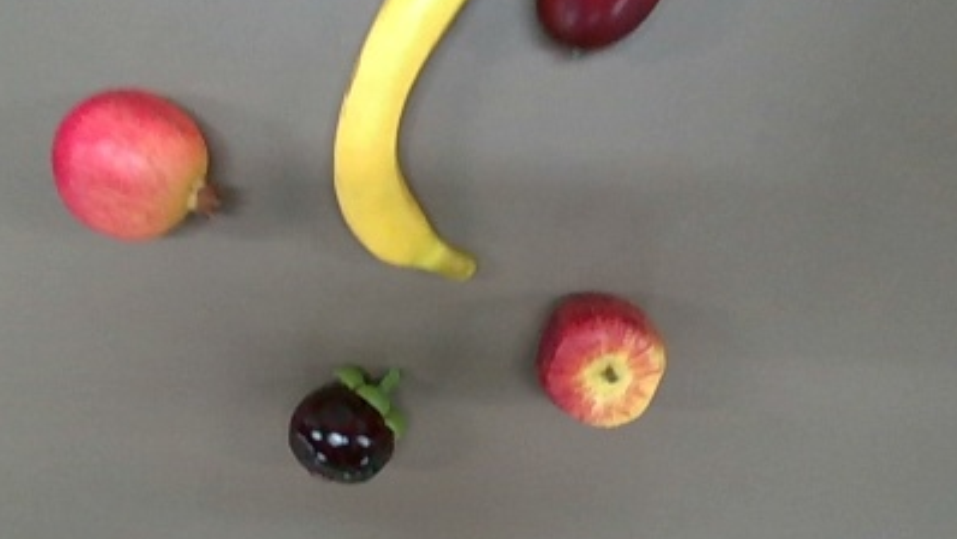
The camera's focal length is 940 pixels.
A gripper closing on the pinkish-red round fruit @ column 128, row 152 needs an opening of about 8 centimetres.
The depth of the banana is 49 centimetres.
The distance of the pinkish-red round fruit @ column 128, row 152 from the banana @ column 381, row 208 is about 13 centimetres.
